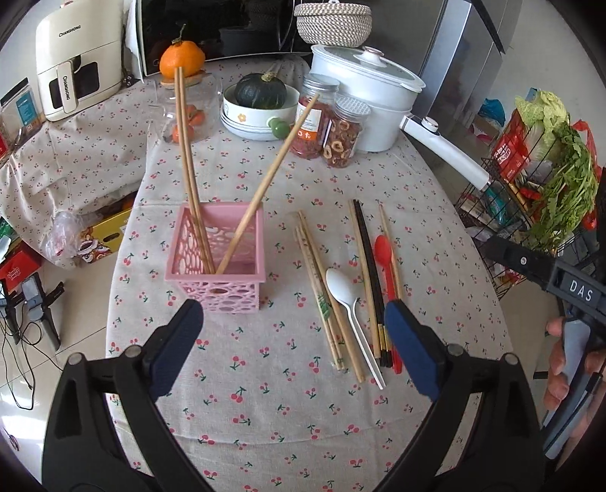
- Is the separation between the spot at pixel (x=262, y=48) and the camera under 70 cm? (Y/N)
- Y
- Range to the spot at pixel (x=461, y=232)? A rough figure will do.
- Approx. 36 cm
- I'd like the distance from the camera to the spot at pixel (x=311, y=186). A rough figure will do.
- Approx. 36 cm
